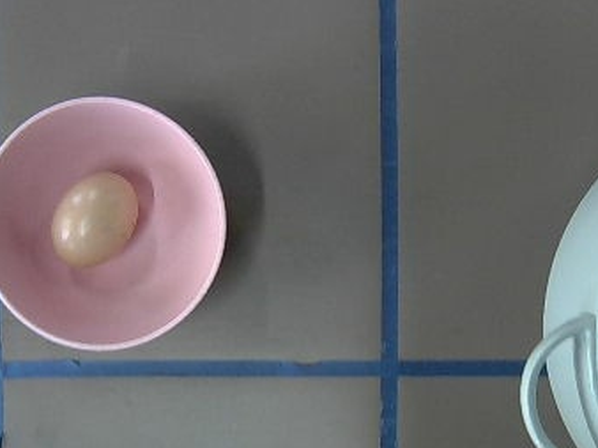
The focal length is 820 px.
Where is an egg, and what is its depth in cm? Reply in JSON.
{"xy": [98, 211], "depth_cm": 46.3}
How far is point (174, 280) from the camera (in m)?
0.478
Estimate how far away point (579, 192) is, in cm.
48.2
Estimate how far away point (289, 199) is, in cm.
48.8
